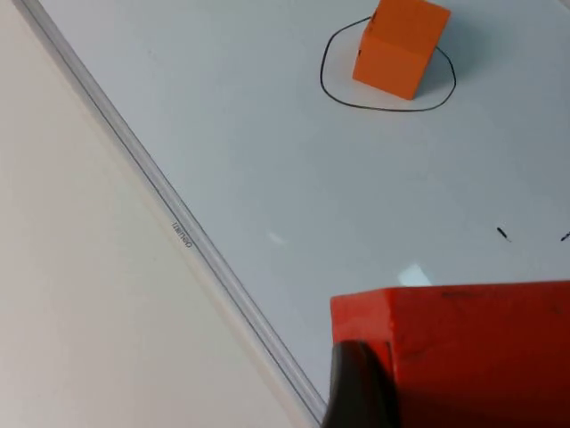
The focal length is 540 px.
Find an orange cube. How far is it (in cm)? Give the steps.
Pixel: (404, 28)
Edges: (365, 28), (430, 57)
Size in the image = √((430 − 365)² + (57 − 28)²) = 71 px
Real size ≈ 5.1 cm
Distance from the camera = focal length × real size / size in the image = 540 × 5.1 / 71 = 38.8 cm
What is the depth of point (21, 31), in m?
0.453
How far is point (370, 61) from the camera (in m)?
0.409
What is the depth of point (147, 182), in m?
0.403
